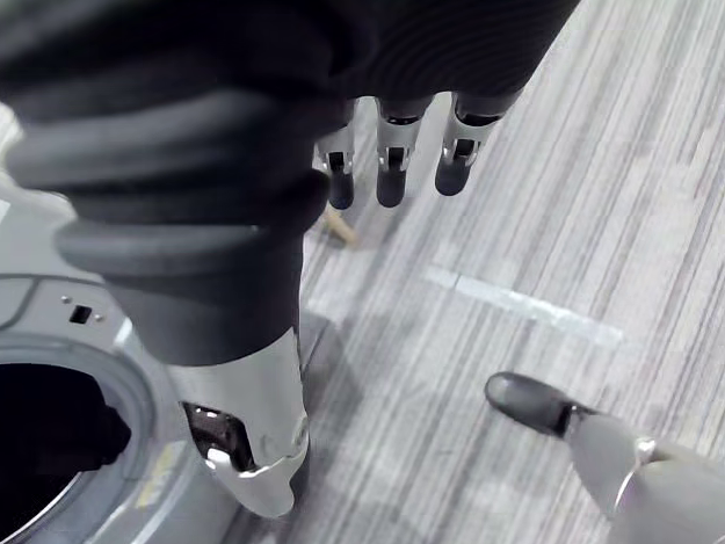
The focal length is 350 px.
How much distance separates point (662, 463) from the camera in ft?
0.827

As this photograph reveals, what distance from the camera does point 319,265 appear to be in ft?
2.451

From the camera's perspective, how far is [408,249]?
682 millimetres

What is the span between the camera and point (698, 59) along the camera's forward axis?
0.598 m

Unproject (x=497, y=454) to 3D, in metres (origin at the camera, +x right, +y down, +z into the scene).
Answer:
(0.206, 0.279, 0.531)

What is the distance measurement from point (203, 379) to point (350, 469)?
621mm

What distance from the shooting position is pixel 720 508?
0.184m

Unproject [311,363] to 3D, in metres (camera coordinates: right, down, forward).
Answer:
(-0.101, 0.181, 0.683)

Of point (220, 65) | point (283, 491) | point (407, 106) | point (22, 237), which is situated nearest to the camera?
point (220, 65)

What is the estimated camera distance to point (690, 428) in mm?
467

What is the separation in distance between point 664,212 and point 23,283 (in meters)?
0.799

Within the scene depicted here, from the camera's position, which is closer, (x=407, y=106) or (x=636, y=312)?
(x=407, y=106)

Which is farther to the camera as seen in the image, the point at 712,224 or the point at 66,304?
the point at 712,224

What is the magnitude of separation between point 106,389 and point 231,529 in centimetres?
41.7

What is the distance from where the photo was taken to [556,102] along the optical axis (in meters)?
0.667

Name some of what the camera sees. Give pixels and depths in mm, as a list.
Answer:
- pale tape strip (523, 307): 581 mm

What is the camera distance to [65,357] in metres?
0.314

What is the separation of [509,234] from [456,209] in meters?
0.108
